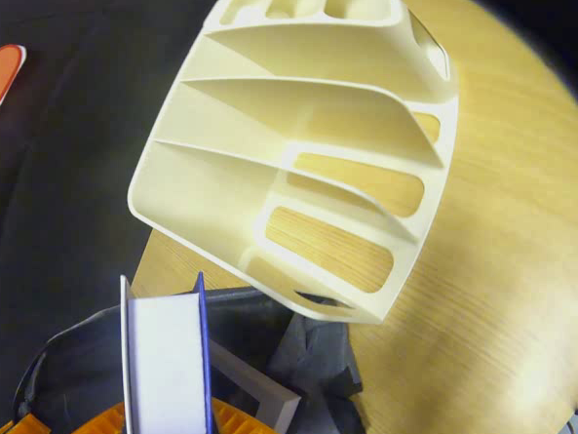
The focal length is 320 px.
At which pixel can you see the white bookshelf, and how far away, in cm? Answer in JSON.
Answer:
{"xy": [314, 141], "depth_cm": 37.4}

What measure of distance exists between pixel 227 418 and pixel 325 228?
0.841 ft

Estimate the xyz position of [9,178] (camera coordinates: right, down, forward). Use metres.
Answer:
(-0.424, -0.097, 0.347)

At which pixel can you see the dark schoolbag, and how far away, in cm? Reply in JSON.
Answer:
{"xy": [314, 367], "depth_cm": 27.2}

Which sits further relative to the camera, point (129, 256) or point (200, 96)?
point (129, 256)

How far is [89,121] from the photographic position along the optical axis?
432mm

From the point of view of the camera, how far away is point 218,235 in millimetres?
343

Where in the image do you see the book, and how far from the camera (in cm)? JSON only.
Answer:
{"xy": [167, 367], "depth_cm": 10.2}

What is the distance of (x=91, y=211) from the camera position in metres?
0.49

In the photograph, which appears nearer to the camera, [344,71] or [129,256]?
[344,71]

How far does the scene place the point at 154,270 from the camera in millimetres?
575

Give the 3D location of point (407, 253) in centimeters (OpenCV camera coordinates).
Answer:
(11.1, 3.0, 27.1)

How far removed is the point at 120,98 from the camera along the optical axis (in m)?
0.46

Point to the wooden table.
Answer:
[508,260]

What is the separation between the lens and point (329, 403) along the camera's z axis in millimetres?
248

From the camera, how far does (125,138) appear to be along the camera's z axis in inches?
19.56

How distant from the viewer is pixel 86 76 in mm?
399

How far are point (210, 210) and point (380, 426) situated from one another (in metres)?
0.31

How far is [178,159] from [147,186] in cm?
4.8

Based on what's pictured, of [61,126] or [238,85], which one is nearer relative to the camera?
[238,85]

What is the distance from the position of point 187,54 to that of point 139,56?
107 millimetres
